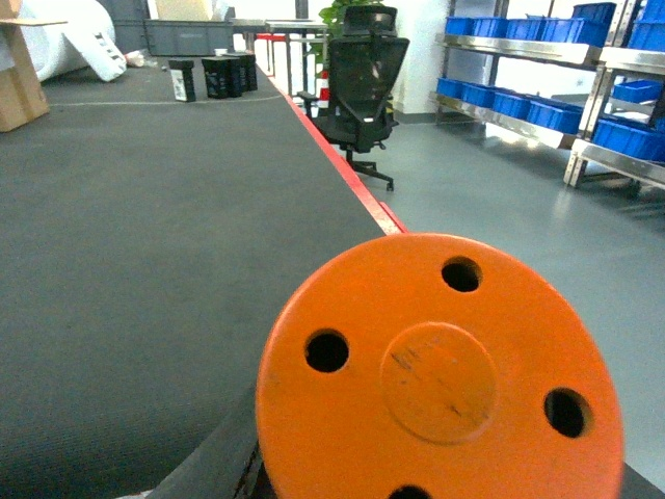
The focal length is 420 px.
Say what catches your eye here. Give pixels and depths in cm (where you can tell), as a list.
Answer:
- orange cap (436, 370): 7.1 cm
- black office chair (358, 72)

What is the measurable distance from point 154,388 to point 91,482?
0.081 m

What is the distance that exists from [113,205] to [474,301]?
2.462 ft

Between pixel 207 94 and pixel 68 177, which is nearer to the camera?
pixel 68 177

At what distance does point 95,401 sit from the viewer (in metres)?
0.355

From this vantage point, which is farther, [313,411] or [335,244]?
[335,244]

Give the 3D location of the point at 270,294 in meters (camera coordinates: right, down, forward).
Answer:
(-0.081, 0.042, 0.488)

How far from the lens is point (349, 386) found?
2.80 inches

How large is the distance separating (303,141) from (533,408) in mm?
1036

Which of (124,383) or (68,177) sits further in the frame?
(68,177)

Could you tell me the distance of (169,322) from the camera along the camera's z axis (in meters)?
0.440

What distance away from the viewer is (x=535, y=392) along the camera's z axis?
7.0 cm

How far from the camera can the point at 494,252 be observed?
0.083m

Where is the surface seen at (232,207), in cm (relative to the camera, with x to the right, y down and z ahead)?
(-18.2, -8.7, 70.5)

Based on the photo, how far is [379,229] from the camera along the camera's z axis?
642 mm

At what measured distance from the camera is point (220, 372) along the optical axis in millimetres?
386

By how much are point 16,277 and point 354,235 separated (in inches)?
17.22

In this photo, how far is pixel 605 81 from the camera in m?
2.612
